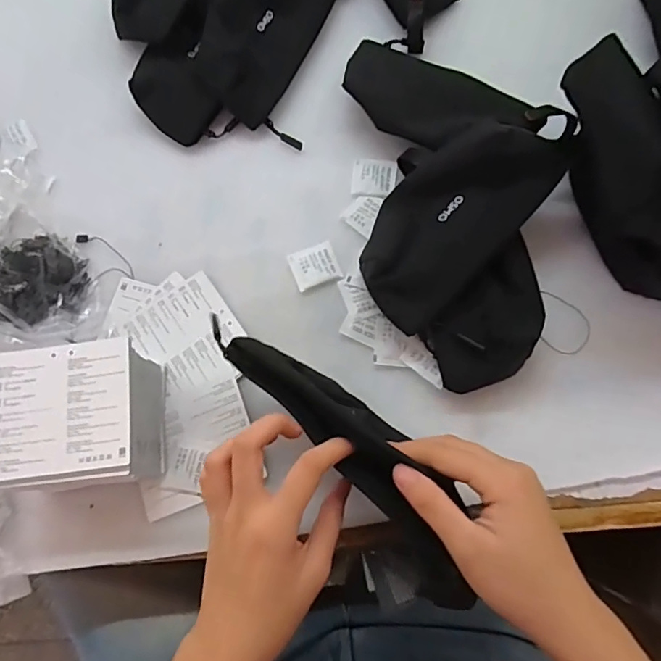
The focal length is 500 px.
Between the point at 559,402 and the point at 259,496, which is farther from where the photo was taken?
the point at 559,402

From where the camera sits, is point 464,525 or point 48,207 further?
point 48,207

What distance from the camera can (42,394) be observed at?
0.353 metres

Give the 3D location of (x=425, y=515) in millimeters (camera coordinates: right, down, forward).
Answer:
(53, 104, 280)

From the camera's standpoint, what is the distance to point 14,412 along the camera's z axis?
34.9cm

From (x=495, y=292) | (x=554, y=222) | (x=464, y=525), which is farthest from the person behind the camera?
(x=554, y=222)

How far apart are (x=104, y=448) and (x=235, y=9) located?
429 millimetres

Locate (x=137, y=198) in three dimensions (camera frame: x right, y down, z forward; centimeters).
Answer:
(-18.7, -12.7, 48.1)

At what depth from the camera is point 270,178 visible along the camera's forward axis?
0.477m

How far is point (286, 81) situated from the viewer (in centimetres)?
50.3

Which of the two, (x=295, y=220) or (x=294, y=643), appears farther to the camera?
(x=295, y=220)

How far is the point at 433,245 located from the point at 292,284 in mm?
127

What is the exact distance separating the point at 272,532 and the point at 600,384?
0.980 feet

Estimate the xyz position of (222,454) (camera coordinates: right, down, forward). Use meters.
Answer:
(-0.063, 0.072, 0.290)

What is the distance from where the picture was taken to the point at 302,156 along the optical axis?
1.589 feet

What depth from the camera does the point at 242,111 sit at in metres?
0.490

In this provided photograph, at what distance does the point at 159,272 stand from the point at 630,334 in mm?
412

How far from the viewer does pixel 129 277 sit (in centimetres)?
45.0

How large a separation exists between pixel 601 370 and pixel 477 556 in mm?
228

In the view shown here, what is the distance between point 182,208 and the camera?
47.3 centimetres

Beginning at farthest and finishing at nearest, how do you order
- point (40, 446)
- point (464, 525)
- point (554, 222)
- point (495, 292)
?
1. point (554, 222)
2. point (495, 292)
3. point (40, 446)
4. point (464, 525)

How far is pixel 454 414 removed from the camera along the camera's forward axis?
1.344 ft

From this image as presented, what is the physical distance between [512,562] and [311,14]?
0.527 meters
